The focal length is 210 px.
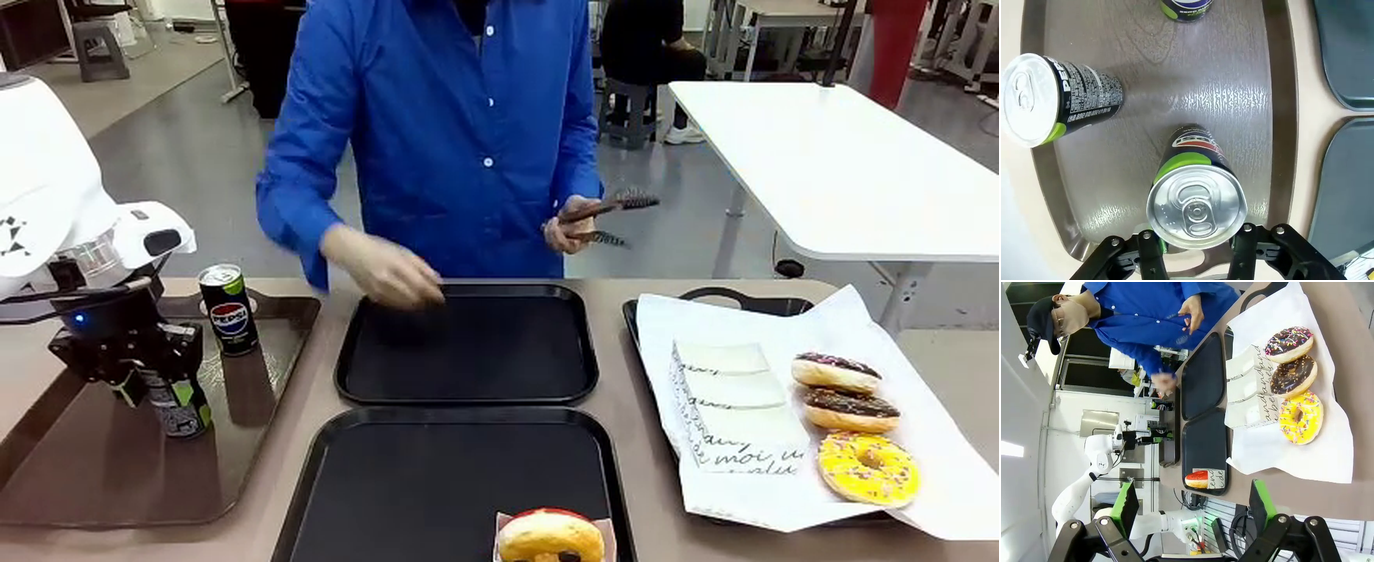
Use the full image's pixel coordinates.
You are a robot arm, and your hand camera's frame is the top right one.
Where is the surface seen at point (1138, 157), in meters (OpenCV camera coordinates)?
(-0.053, 0.016, 0.221)

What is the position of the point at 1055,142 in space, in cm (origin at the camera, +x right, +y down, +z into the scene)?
(-15.6, -0.1, 21.7)

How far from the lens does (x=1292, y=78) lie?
18.3cm

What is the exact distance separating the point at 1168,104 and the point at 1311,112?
0.16 m

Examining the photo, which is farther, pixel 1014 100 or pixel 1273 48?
pixel 1273 48

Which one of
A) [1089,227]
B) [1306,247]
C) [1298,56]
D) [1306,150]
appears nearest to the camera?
[1306,247]

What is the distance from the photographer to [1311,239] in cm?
25.6

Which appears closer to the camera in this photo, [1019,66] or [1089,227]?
[1019,66]

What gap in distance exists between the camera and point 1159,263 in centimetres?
8.1

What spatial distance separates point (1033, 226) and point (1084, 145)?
187 millimetres

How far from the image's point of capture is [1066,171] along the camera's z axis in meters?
0.23

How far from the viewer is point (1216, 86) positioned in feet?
0.67

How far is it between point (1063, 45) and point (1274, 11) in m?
0.23

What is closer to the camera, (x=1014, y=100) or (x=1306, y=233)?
(x=1014, y=100)

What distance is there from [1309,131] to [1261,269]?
0.704 feet

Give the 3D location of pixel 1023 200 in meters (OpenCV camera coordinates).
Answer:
(-0.248, 0.087, 0.242)

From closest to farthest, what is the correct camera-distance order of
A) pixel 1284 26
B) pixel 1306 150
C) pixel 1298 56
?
pixel 1284 26, pixel 1298 56, pixel 1306 150

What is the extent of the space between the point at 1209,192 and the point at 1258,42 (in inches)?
6.60

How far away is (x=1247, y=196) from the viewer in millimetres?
232

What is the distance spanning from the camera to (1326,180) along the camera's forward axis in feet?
0.76

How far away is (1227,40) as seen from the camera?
19.1 cm

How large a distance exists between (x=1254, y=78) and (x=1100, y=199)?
0.22 meters

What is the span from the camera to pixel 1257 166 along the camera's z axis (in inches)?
8.80
